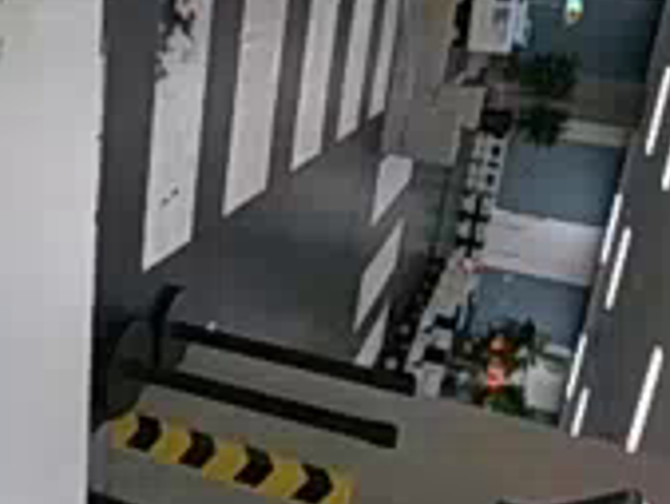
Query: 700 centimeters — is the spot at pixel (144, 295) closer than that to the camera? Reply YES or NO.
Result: YES
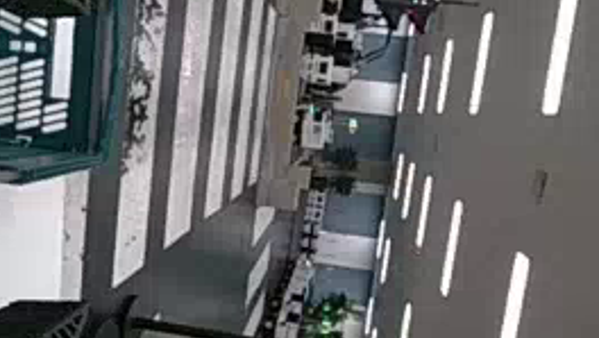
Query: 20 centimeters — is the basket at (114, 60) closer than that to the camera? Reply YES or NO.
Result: NO
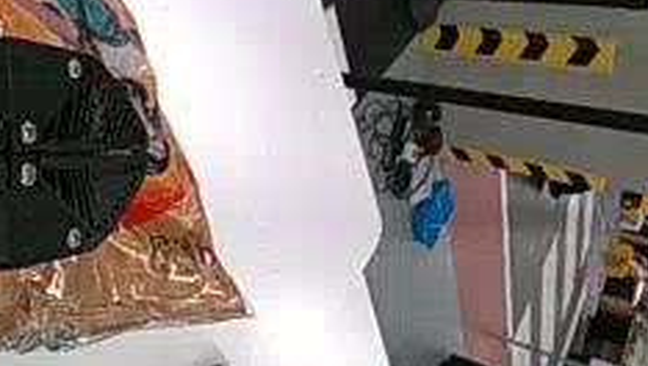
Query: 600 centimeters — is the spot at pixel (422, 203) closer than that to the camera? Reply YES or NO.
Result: YES
